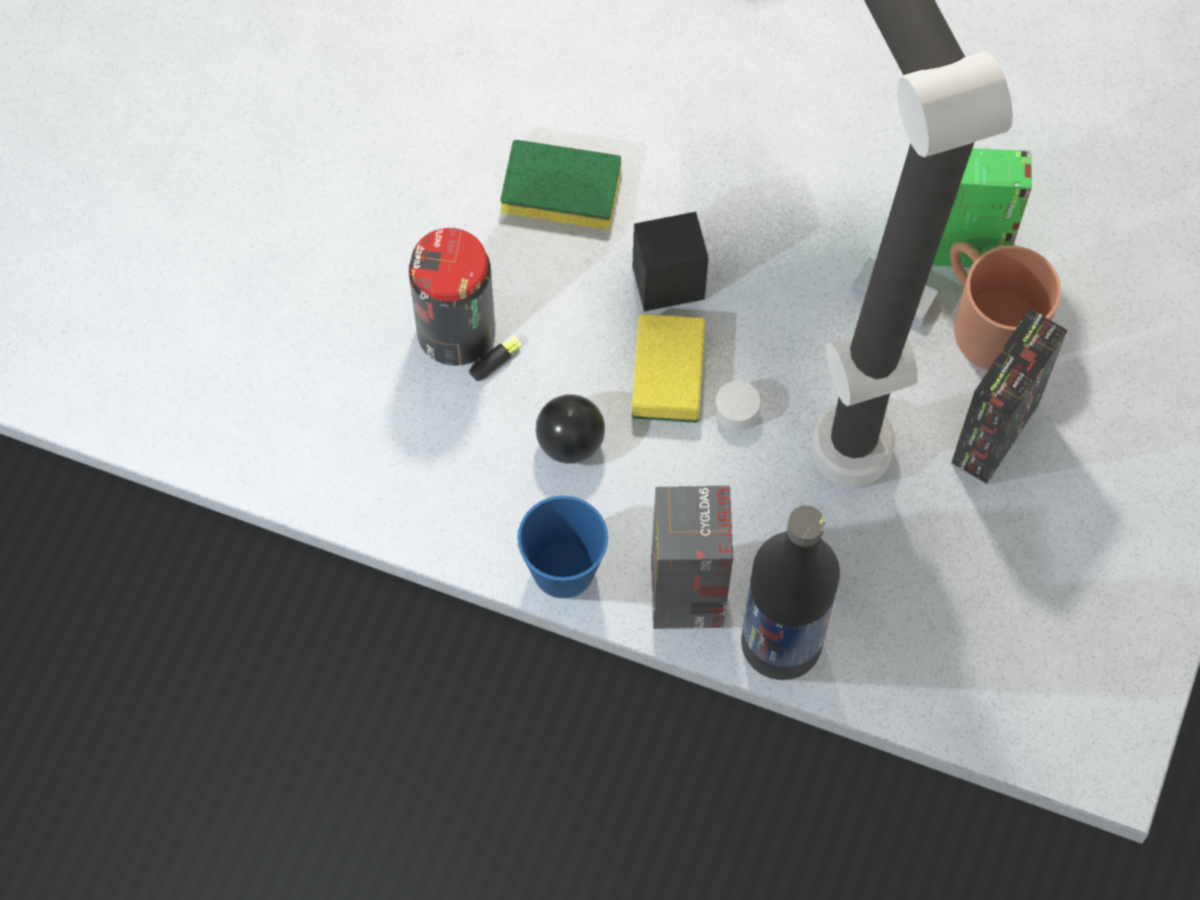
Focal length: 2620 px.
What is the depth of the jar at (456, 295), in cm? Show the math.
Real size: about 7.4 cm
Endpoints: (412, 300), (492, 292)
Size in the image = sqrt((492 - 412)^2 + (300 - 292)^2) = 80 px
Distance = focal length * real size / size in the image = 2620 * 7.4 / 80 = 242.3 cm
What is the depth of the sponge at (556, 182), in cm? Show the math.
Real size: about 11.1 cm
Endpoints: (505, 175), (616, 192)
Size in the image = sqrt((616 - 505)^2 + (192 - 175)^2) = 112 px
Distance = focal length * real size / size in the image = 2620 * 11.1 / 112 = 259.7 cm
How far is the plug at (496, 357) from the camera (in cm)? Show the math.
Real size: about 5.9 cm
Endpoints: (472, 376), (518, 340)
Size in the image = sqrt((518 - 472)^2 + (376 - 340)^2) = 58 px
Distance = focal length * real size / size in the image = 2620 * 5.9 / 58 = 266.5 cm
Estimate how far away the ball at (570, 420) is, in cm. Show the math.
Real size: about 6.5 cm
Endpoints: (570, 394), (570, 463)
Size in the image = 463 - 394 = 69 px
Distance = focal length * real size / size in the image = 2620 * 6.5 / 69 = 246.8 cm
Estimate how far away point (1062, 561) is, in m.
2.47
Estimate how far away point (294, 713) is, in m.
3.04
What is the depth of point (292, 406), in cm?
252.6
